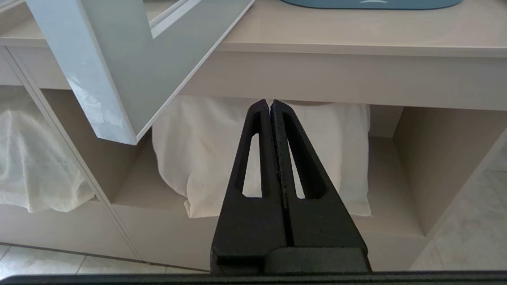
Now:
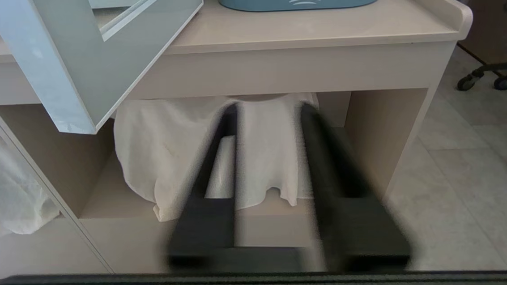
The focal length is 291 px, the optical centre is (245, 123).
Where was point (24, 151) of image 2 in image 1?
[65, 134]
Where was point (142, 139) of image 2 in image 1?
[180, 133]
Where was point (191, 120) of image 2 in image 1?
[231, 119]
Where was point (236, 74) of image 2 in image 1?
[288, 78]
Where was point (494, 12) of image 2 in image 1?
out of view
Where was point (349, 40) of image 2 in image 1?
[428, 50]
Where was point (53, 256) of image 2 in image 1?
[85, 234]
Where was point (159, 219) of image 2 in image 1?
[190, 215]
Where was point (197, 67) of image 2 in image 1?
[247, 66]
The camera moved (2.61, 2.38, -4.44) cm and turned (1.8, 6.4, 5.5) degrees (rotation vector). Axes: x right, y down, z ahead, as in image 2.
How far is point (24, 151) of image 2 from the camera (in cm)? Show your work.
Match in image 1: (65, 134)
Lens distortion: small
Without the rotation = (65, 134) rotated by (-1.8, -6.4, -5.5) degrees = (19, 165)
Shift in y = 165 - 151 = 14 px
Pixels from centre = 165 - 123 = 42 px
Depth = (focal length * move down - pixels from centre * move ahead) / shift = (291 * 2.38 - 42 * (-4.44)) / 14 = (692.58 - (-186.48)) / 14 = 879.06 / 14 = 62.8 cm
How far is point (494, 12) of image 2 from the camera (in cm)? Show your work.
Match in image 1: out of view, so can't triangulate
Estimated depth: about 210.6 cm
